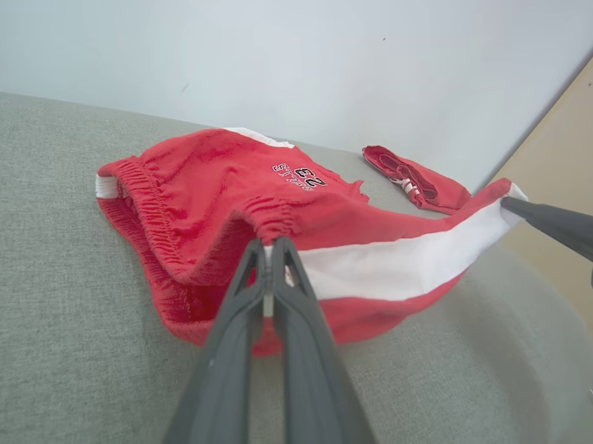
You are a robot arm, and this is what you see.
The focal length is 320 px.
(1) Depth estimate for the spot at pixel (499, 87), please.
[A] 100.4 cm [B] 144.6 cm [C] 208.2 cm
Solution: [A]
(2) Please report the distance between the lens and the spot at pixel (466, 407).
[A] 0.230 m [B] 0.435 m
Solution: [A]
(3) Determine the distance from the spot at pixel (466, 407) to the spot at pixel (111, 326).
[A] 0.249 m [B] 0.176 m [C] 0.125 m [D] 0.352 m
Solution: [A]
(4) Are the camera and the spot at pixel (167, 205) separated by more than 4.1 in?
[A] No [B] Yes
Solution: [B]
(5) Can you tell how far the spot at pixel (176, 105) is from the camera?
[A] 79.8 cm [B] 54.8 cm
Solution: [B]
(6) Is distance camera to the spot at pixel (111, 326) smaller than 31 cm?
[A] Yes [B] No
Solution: [A]
